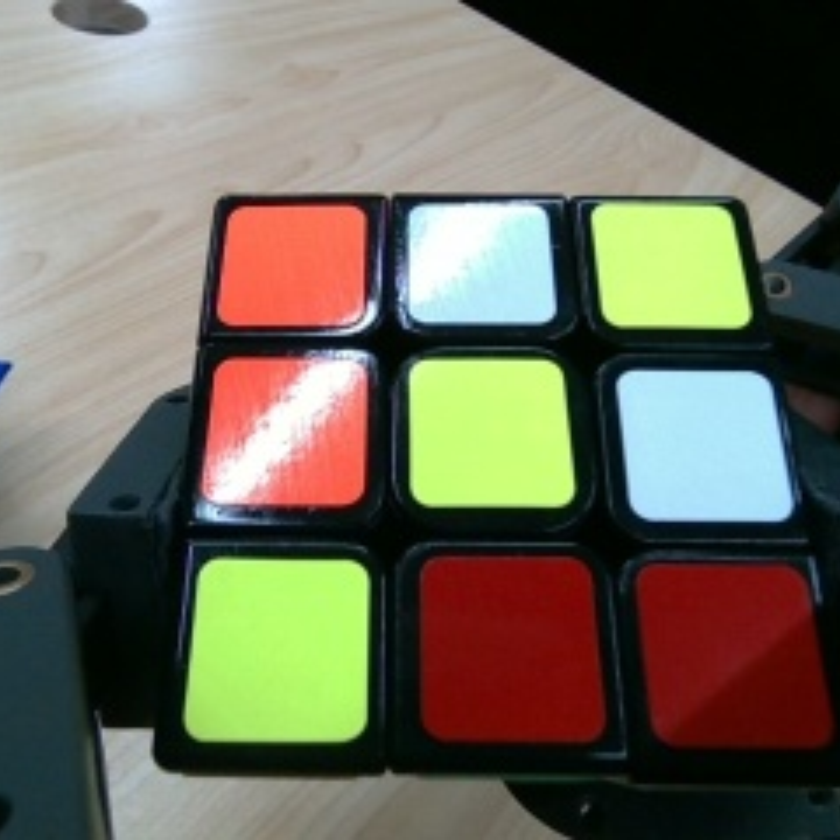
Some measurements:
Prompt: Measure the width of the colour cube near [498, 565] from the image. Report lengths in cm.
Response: approx. 6.2 cm

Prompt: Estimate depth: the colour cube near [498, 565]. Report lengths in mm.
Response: approx. 74 mm

